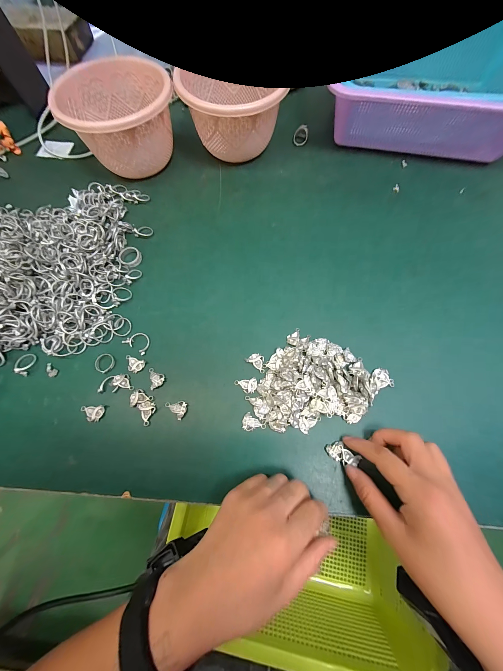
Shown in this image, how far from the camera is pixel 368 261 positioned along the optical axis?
0.987ft

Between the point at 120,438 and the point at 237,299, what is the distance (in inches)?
7.67

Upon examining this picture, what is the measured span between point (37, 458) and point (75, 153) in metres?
0.472

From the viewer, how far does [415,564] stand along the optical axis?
153 mm

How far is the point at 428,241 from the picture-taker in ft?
1.013

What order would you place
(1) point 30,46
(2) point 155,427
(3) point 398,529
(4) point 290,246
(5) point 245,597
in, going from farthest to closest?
(1) point 30,46, (4) point 290,246, (2) point 155,427, (3) point 398,529, (5) point 245,597

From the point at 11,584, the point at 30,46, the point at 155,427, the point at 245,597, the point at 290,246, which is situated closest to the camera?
the point at 245,597

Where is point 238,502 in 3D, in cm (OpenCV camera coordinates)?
(-1.0, 12.5, 17.6)

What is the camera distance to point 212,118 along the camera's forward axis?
0.300 metres

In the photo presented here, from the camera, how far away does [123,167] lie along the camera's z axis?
335mm

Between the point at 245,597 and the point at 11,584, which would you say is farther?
the point at 11,584

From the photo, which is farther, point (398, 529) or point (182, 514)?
point (182, 514)

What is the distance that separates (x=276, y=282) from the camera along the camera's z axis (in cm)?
29.6

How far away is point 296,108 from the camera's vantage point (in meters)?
0.423

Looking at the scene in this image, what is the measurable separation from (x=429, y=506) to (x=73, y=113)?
0.582 m

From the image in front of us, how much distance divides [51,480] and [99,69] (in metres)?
0.509

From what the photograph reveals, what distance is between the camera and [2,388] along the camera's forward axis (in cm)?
25.0

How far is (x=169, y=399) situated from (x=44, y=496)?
991 mm

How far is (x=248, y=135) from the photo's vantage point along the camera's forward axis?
0.320 metres

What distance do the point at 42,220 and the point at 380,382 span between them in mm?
464

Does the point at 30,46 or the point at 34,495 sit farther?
the point at 34,495

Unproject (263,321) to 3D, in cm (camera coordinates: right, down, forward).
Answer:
(1.4, -1.7, 27.7)

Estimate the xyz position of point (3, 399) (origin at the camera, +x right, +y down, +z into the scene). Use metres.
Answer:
(-0.264, 0.068, 0.249)
